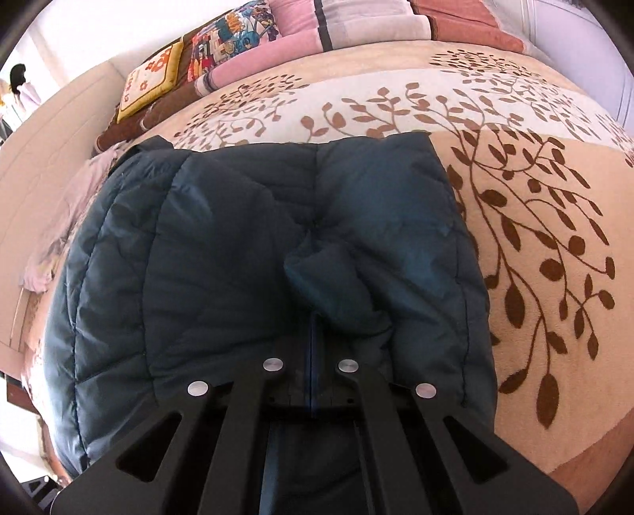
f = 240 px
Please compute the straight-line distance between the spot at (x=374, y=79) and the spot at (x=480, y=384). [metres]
That's roughly 0.44 metres.
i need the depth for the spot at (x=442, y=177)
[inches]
Roughly 4 inches from the viewpoint.
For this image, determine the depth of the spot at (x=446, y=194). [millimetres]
The depth is 106 millimetres.
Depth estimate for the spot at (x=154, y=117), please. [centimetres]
The depth is 67 centimetres.
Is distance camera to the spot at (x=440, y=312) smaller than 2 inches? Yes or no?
No.
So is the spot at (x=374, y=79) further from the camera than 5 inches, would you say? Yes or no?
Yes.
